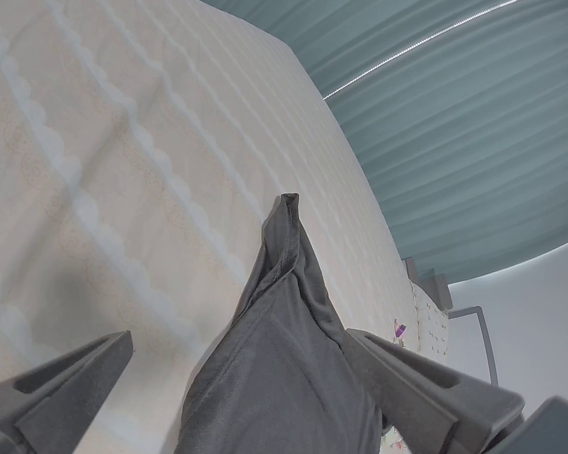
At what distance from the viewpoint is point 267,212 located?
0.923 ft

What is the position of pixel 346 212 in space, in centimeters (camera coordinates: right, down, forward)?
(15.9, -3.7, 58.8)

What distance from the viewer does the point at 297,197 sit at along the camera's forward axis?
309mm

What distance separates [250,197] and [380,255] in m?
0.682

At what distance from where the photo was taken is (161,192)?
164mm

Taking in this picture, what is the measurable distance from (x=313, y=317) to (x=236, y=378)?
15.2cm

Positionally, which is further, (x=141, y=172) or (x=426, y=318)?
(x=426, y=318)

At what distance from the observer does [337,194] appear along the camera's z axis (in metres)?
0.575

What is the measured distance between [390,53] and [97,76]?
1.467 meters

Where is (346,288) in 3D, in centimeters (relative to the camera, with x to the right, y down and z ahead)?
(12.0, 11.5, 43.1)

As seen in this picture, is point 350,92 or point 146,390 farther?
point 350,92

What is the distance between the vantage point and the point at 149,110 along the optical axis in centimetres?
17.4

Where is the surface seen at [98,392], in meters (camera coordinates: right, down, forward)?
(-0.061, 0.060, 0.052)

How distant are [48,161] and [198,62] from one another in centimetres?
27.0

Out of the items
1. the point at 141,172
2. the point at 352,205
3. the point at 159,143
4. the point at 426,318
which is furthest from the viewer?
the point at 426,318

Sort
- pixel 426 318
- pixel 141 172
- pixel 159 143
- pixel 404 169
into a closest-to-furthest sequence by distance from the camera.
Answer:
pixel 141 172
pixel 159 143
pixel 426 318
pixel 404 169

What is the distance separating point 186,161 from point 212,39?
0.322 m

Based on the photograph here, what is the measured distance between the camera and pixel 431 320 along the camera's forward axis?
4.070 feet

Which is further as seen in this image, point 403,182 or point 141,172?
point 403,182

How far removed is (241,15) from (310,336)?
1.745 m

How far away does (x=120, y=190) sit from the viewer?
0.441ft

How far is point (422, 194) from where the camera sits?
1453mm

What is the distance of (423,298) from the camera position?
133.5cm
